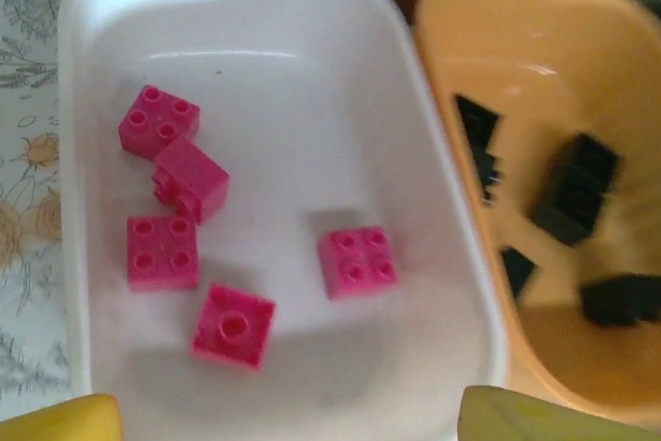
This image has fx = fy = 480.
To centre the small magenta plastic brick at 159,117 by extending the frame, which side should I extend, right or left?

left

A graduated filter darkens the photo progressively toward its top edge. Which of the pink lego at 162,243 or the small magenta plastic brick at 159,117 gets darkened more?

the small magenta plastic brick

